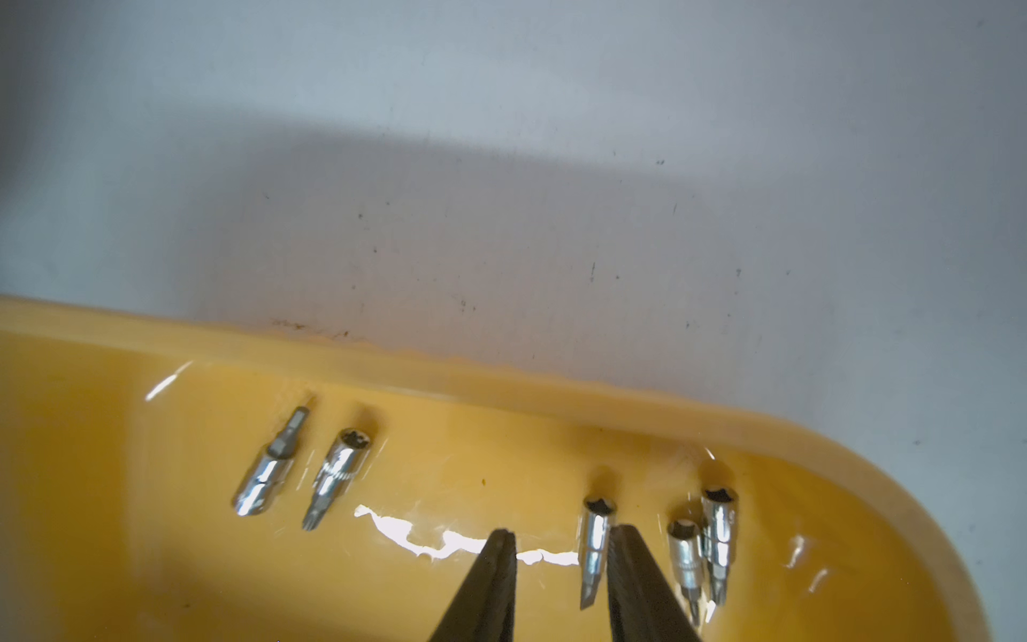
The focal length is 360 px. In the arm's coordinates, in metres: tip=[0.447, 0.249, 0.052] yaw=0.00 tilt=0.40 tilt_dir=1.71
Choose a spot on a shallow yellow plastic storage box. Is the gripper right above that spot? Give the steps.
Shallow yellow plastic storage box: pixel (144, 409)
Spot straight below the gripper: (546, 475)
Error right in the image ≈ -0.149 m
Error up in the image ≈ 0.020 m
Image right, in the arm's axes = (cos(yaw), sin(yaw)) = (cos(0.00), sin(0.00)) = (1.000, 0.000)
Image up, in the arm's axes = (-sin(yaw), cos(yaw)) = (0.000, 1.000)
Move = error right * image right + error up * image up = -0.149 * (1.000, 0.000) + 0.020 * (0.000, 1.000) = (-0.149, 0.020) m
Goal = tip + move = (0.447, 0.249) + (-0.149, 0.020) = (0.298, 0.269) m
Distance to move = sqrt((-0.149)^2 + 0.020^2) = 0.150 m
Lined up (within 0.02 m)? 0.150 >= 0.02, so no
